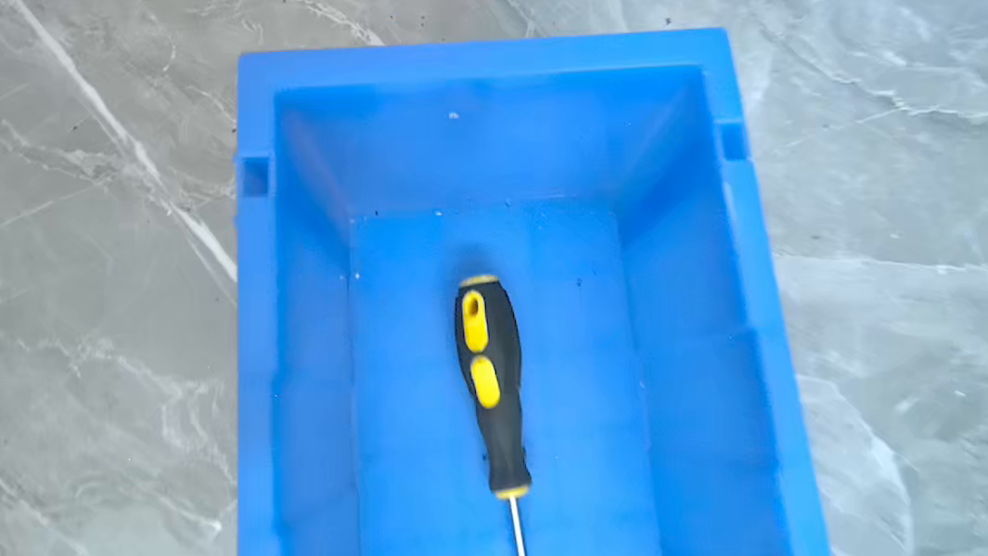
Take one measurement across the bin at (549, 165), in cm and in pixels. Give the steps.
Real span ≈ 15.0 cm
Opposite edges: (238, 442), (801, 413)
Apparent span = √((801 − 238)² + (442 − 413)²) = 564 px
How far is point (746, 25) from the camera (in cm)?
33.1
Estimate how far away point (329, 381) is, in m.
0.23
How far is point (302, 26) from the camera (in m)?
0.31
